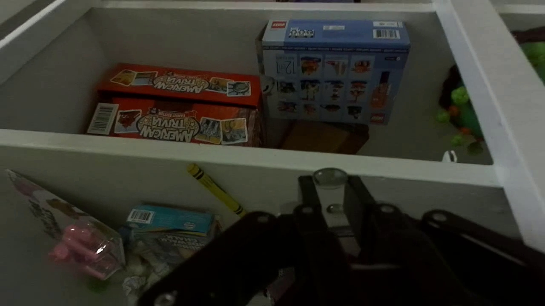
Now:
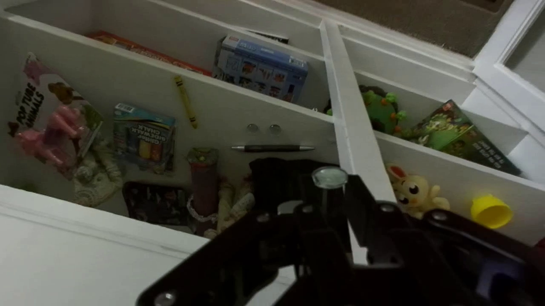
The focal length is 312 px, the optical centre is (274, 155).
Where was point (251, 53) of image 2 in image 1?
[309, 43]
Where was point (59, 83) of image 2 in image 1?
[55, 199]
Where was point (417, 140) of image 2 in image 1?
out of view
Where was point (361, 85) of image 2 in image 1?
[515, 31]
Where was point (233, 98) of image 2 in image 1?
[291, 177]
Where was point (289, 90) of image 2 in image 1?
[381, 80]
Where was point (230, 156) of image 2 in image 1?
hidden
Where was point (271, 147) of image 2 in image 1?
hidden
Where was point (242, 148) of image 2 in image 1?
hidden
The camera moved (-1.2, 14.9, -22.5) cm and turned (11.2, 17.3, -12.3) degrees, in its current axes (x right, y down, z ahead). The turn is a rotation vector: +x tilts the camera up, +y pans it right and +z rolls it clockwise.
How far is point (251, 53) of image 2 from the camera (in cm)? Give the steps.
In image 1: (309, 43)
Lens distortion: small
Corrected for the turn = (309, 43) rotated by (-11.2, -17.3, 12.3) degrees = (231, 107)
Parallax in y = 107 - 53 = 54 px
Pixels from centre = 107 - 155 = -48 px
Depth = (focal length * move down - pixels from centre * move ahead) / parallax = (312 * 14.9 - (-48) * (-22.5)) / 54 = (4648.8 - 1080) / 54 = 3568.8 / 54 = 66.1 cm
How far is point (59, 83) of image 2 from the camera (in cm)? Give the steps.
In image 1: (55, 199)
Lens distortion: small
Corrected for the turn = (55, 199) rotated by (-11.2, -17.3, 12.3) degrees = (-160, 210)
Parallax in x = -160 - 59 = -219 px
Pixels from centre = -160 - 274 = -434 px
Depth = (focal length * move right - pixels from centre * move ahead) / parallax = (312 * (-1.2) - (-434) * (-22.5)) / (-219) = (-374.4 - 9765) / (-219) = -10139.4 / (-219) = 46.3 cm
